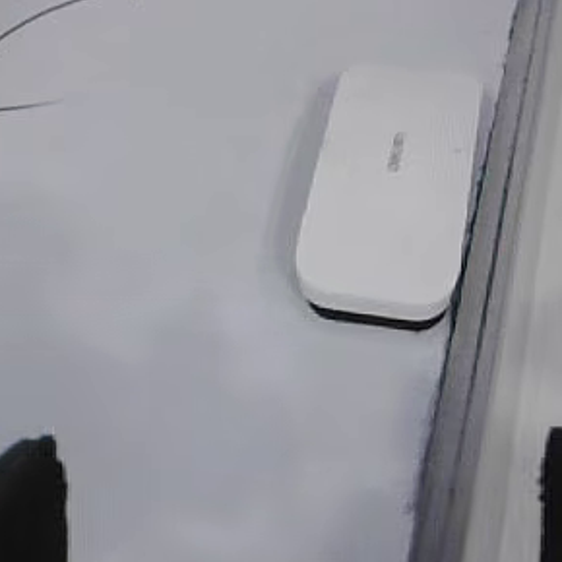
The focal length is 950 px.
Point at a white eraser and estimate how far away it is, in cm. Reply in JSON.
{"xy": [378, 250], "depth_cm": 36.6}
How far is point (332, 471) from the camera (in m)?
0.327
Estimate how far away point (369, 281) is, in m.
0.361
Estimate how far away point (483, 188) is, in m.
0.410
